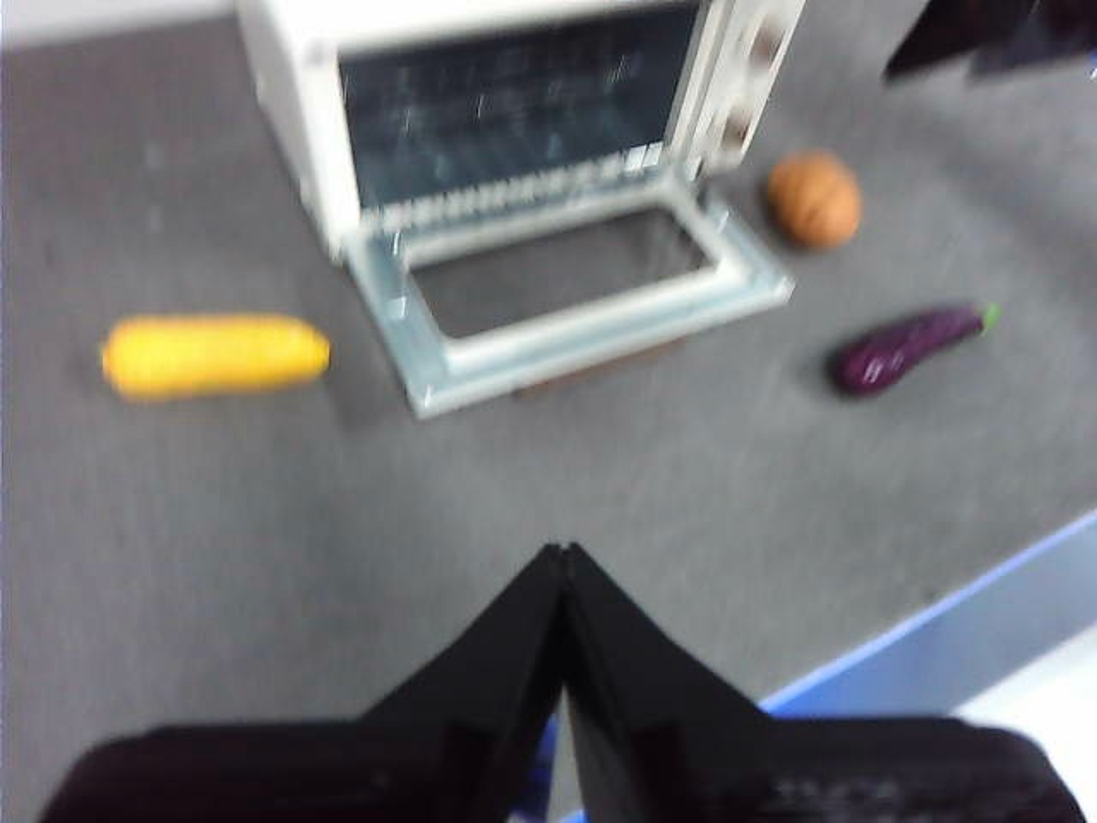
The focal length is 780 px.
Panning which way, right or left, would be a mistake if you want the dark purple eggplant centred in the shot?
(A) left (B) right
A
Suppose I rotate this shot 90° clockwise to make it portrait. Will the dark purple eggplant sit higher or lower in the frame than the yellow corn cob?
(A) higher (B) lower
B
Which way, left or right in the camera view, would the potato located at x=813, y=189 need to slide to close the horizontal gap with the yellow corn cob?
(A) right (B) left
B
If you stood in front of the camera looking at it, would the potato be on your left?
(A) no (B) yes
B
